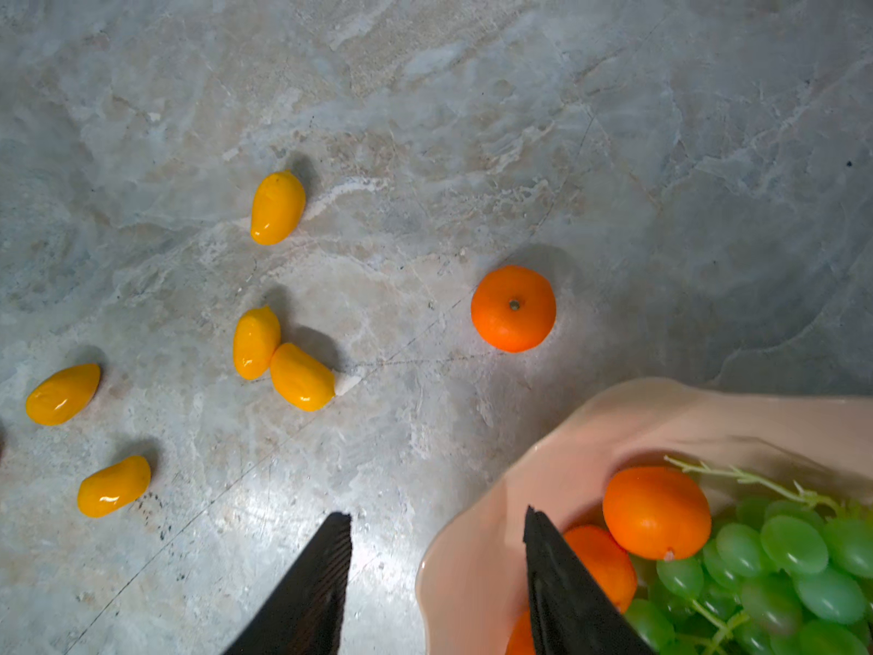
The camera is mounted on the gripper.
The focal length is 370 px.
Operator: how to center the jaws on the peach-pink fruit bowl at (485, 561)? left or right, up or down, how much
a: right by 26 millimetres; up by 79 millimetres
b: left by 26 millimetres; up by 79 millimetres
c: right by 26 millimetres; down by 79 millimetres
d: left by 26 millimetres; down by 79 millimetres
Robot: c: right by 26 millimetres; down by 79 millimetres
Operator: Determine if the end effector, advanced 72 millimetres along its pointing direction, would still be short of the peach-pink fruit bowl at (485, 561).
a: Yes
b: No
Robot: b: No
